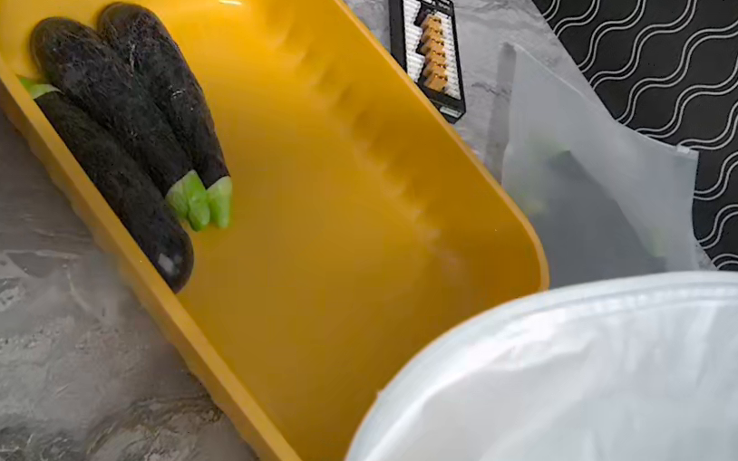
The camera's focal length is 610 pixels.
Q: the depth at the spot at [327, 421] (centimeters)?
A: 38.3 centimetres.
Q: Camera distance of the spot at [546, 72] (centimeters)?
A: 66.5 centimetres.
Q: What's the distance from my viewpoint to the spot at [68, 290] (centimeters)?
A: 34.2 centimetres.
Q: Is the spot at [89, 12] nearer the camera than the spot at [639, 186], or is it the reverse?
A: The spot at [89, 12].
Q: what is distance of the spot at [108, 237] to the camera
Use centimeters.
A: 30.0 centimetres.
